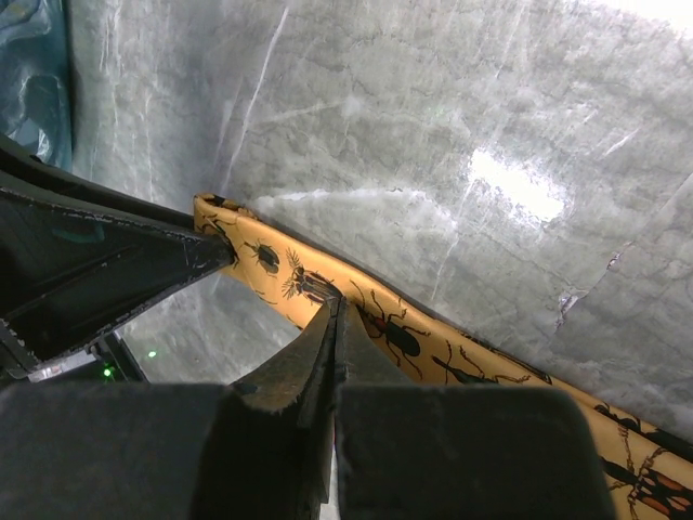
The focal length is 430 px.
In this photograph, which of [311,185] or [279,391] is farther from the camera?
[311,185]

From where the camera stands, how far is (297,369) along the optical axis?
86 millimetres

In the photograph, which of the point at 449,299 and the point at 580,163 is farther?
the point at 449,299

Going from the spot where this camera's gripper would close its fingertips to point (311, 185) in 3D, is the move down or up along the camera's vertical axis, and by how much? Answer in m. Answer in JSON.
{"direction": "up", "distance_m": 0.044}

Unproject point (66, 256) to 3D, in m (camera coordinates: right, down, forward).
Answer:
(-0.105, -0.001, 0.153)

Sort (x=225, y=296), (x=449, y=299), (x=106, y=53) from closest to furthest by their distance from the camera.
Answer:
(x=449, y=299) → (x=225, y=296) → (x=106, y=53)

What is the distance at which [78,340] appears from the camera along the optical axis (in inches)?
6.40

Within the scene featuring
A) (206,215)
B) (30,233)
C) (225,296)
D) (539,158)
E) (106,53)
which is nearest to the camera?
(539,158)

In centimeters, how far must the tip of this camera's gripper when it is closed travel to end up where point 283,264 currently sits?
3.2

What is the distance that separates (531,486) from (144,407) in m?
0.029

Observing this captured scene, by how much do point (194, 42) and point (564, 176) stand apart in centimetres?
16.4

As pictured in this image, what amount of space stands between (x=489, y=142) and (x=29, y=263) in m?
0.158

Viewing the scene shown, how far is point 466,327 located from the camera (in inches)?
4.79

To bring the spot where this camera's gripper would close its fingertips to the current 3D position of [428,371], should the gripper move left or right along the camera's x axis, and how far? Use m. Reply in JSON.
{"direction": "right", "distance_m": 0.027}

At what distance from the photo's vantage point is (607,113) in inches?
3.31

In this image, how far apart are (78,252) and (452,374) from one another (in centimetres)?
13.8

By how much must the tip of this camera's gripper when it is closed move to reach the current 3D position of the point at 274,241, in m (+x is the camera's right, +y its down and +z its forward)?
(-0.026, -0.025, 0.016)

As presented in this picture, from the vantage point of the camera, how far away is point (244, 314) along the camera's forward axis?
216 millimetres

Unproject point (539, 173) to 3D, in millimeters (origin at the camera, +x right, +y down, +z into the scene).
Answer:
(42, -19, 96)

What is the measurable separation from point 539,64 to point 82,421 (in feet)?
0.327

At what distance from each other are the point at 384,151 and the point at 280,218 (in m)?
0.062

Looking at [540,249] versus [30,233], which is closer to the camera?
[540,249]

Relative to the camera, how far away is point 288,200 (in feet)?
0.539

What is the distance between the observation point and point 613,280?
3.59 inches

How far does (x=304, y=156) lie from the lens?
151 mm

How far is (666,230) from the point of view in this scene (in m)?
0.082

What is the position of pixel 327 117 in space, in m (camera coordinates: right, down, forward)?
(-0.009, -0.046, 0.138)
